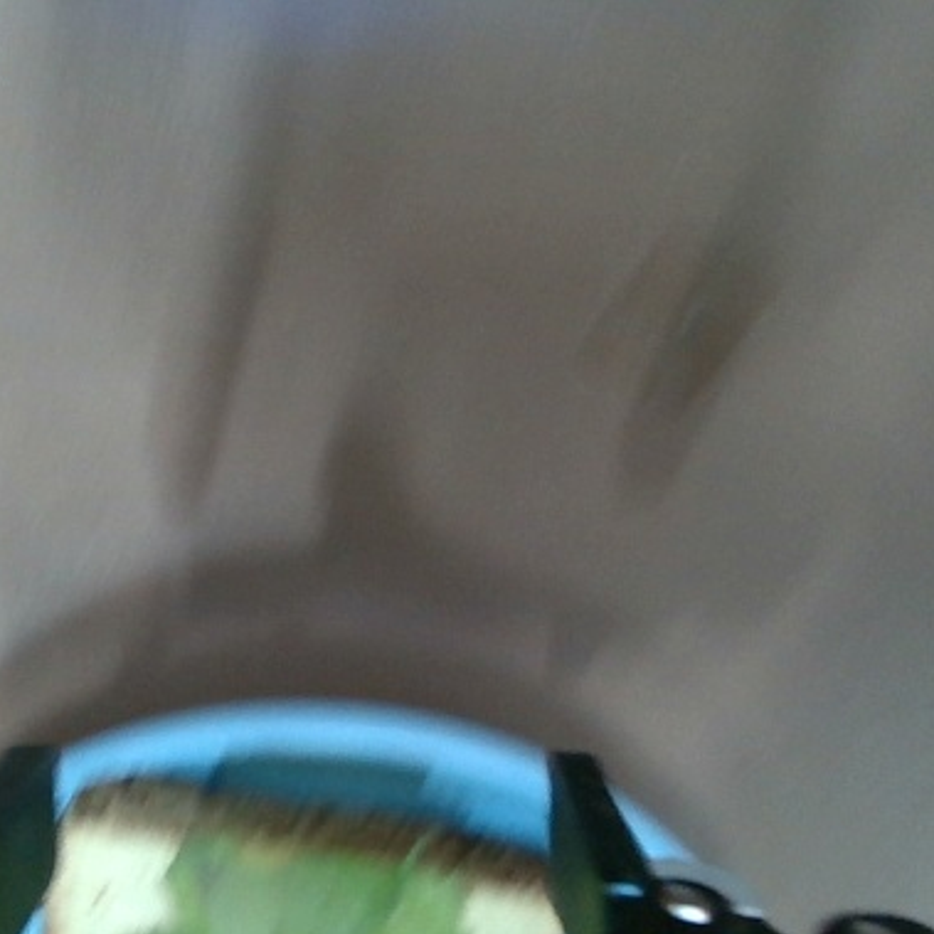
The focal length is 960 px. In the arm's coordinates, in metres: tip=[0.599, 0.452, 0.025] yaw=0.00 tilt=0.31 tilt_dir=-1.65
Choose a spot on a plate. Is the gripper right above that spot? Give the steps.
Plate: at (319, 740)
Going straight down, the gripper lands at: (315, 726)
Gap right in the image ≈ 0.001 m
Gap up in the image ≈ -0.002 m
Image right, in the arm's axes = (cos(yaw), sin(yaw)) = (cos(0.00), sin(0.00)) = (1.000, 0.000)
Image up, in the arm's axes = (-sin(yaw), cos(yaw)) = (0.000, 1.000)
Move = gap right · image right + gap up · image up = 0.001 · (1.000, 0.000) + (-0.002) · (0.000, 1.000) = (0.001, -0.002) m
New position = tip + move = (0.599, 0.452) + (0.001, -0.002) = (0.600, 0.450) m
Distance to move = √(0.001² + (-0.002)²) = 0.002 m
Lined up (within 0.02 m)? 0.002 < 0.02, so yes
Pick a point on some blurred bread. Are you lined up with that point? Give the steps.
Blurred bread: at (109, 888)
Going straight down, the gripper lands at: (315, 726)
Gap right in the image ≈ -0.041 m
Gap up in the image ≈ -0.034 m
Image right, in the arm's axes = (cos(yaw), sin(yaw)) = (cos(0.00), sin(0.00)) = (1.000, 0.000)
Image up, in the arm's axes = (-sin(yaw), cos(yaw)) = (0.000, 1.000)
Move = gap right · image right + gap up · image up = -0.041 · (1.000, 0.000) + (-0.034) · (0.000, 1.000) = (-0.041, -0.034) m
New position = tip + move = (0.599, 0.452) + (-0.041, -0.034) = (0.558, 0.418) m
Distance to move = √((-0.041)² + (-0.034)²) = 0.053 m
Lined up (within 0.02 m)? 0.053 ≥ 0.02, so no
